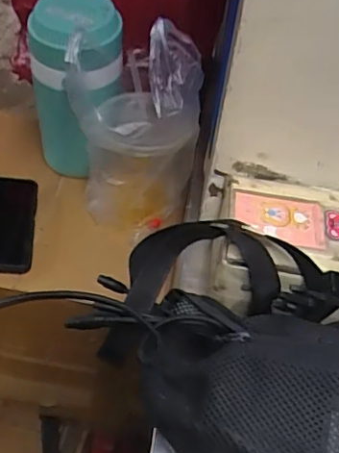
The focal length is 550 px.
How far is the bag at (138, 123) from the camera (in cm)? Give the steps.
Endpoints: (79, 35), (114, 228)
Physical span ≈ 23.4 cm
Span in pixels = √((114 - 79)² + (228 - 35)²) = 196 px
Distance = focal length × physical span / span in pixels = 550 × 23.4 / 196 = 65.7 cm
